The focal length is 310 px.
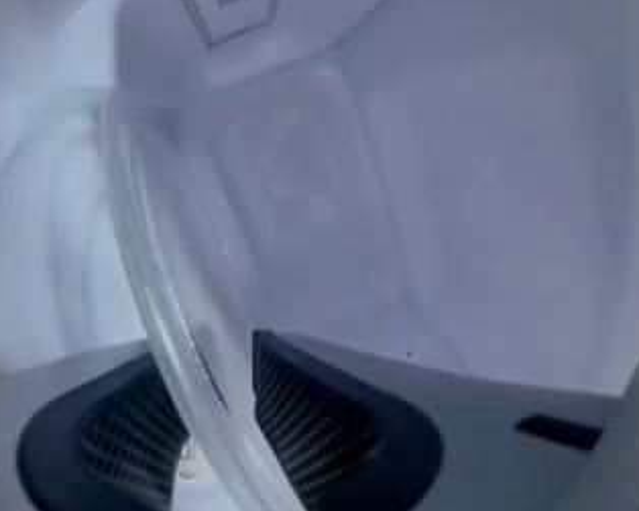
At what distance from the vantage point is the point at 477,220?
0.735 feet

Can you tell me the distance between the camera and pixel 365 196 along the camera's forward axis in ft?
1.074

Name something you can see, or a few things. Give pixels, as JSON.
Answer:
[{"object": "clear turntable plate", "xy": [273, 180]}]

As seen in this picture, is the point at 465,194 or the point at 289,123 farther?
the point at 289,123

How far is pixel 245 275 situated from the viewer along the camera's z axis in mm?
326

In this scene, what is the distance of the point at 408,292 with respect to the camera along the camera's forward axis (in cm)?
35.6

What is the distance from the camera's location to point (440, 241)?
275 millimetres

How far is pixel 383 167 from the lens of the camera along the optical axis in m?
0.301

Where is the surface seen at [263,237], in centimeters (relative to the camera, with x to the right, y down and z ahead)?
(-5.8, -1.9, 32.5)

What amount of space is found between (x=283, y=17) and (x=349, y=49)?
87 millimetres

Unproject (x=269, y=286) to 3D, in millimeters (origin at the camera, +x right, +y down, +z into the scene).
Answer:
(-54, 35, 347)

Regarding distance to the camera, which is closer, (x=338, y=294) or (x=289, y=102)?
(x=289, y=102)

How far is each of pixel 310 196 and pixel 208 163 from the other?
4.33 inches

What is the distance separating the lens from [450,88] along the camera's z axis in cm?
18.2

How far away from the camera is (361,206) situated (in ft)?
1.089

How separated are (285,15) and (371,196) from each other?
19.9cm

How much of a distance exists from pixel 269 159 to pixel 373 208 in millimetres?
121
